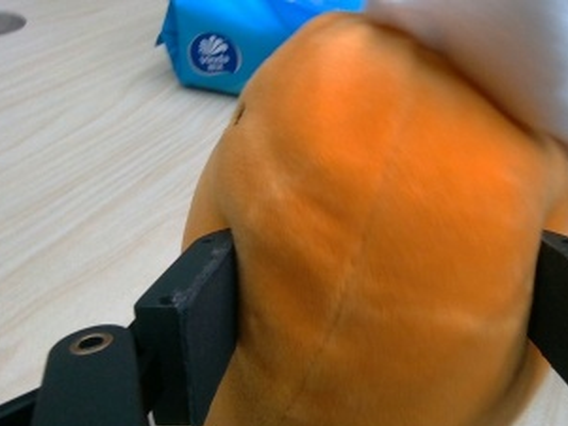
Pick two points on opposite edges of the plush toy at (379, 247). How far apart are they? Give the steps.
Actual size ≈ 7.6 cm
Edge pixels: (199, 187), (528, 298)
Size in pixels = √((528 - 199)² + (298 - 187)²) = 347 px
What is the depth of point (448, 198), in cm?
7.2
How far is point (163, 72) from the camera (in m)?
0.311
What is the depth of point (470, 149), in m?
0.074
